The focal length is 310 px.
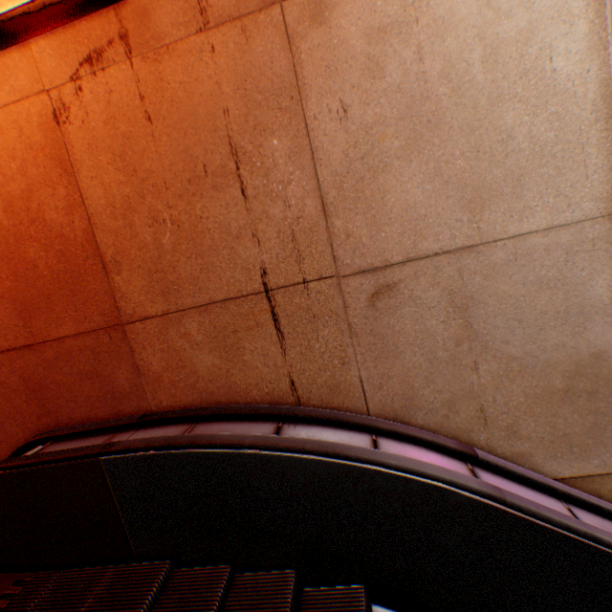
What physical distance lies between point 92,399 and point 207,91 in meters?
2.19

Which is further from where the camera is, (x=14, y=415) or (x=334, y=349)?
(x=14, y=415)

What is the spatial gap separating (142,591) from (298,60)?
2904mm

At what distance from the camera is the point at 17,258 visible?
2.09m

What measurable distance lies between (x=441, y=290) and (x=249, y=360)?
1266 millimetres

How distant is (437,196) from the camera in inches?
66.9

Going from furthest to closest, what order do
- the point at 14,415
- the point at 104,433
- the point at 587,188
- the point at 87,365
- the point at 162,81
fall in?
the point at 14,415
the point at 87,365
the point at 104,433
the point at 162,81
the point at 587,188

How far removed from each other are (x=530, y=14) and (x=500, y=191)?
83cm

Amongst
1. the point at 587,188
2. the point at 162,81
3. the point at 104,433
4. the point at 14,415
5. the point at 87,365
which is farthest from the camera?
the point at 14,415

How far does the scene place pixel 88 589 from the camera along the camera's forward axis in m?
1.65

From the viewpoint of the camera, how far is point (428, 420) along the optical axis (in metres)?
1.93

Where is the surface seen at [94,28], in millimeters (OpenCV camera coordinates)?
(-1223, -1604, 1767)

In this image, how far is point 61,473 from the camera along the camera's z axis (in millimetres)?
1727

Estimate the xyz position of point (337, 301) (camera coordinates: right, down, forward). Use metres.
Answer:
(0.19, -0.03, 1.87)

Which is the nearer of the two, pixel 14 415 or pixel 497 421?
pixel 497 421

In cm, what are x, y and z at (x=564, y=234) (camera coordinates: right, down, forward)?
(140, -39, 166)

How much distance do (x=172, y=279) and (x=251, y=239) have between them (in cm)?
59

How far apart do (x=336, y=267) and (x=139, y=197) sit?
4.27 feet

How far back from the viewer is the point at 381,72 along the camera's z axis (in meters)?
1.63

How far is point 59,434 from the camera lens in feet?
6.77

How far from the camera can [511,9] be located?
4.96 feet

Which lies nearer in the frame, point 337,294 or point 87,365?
point 337,294

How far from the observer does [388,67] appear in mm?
1619
